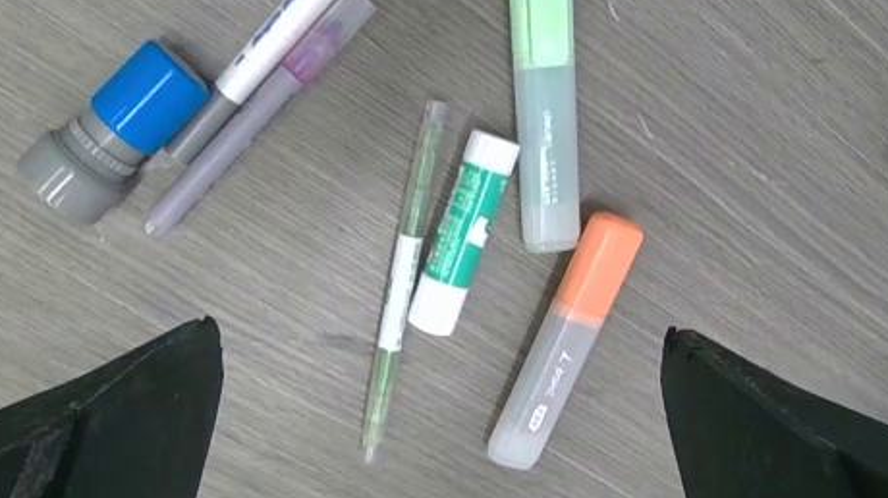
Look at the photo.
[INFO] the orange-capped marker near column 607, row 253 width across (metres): 0.022
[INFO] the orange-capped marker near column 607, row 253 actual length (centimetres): 11.7
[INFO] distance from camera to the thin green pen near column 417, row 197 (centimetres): 29.6
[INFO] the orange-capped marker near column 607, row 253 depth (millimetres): 303
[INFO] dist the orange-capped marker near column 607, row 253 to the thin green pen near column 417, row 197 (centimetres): 7.9
